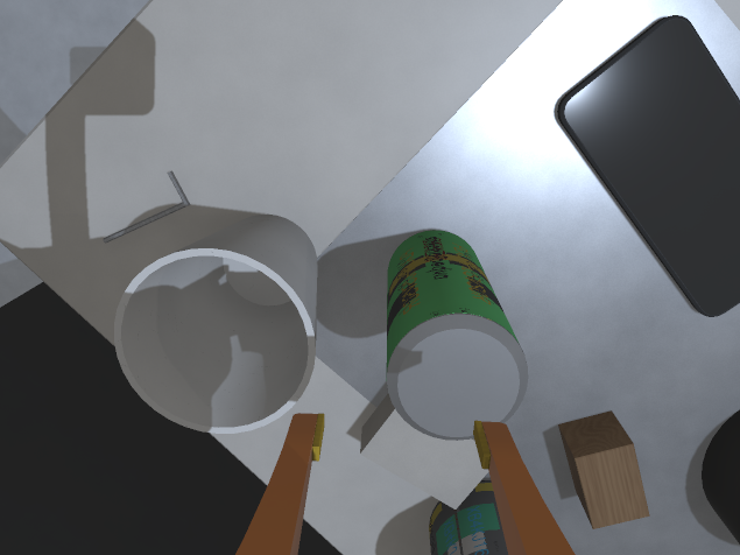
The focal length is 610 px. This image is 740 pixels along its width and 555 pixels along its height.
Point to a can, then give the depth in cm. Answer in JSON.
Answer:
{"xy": [449, 339], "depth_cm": 21.8}

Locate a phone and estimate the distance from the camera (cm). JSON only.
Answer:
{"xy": [670, 155], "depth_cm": 31.8}

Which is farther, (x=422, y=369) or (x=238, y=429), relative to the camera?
(x=238, y=429)

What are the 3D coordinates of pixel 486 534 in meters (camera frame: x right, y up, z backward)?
(0.066, -0.146, -0.345)

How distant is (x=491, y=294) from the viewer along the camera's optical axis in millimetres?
259

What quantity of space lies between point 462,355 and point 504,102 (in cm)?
16.1

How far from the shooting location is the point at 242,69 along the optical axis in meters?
0.32

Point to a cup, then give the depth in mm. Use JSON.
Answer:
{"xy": [224, 327], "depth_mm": 322}

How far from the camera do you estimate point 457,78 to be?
0.32m

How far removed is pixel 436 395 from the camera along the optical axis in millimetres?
226

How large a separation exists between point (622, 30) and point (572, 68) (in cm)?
2.9

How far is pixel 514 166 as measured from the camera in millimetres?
330

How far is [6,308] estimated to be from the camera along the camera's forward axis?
0.79 m

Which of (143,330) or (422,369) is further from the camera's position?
(143,330)

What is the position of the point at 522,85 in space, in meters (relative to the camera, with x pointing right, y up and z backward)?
(0.080, 0.100, -0.317)

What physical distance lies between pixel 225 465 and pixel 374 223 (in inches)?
27.83

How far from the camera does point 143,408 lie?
871mm

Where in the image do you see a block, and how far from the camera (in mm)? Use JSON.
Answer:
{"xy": [421, 456], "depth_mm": 357}

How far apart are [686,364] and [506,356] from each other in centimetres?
20.4

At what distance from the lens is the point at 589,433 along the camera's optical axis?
1.188ft

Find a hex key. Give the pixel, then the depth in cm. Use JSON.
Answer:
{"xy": [155, 216], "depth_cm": 34.3}

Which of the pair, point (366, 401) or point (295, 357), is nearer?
point (295, 357)
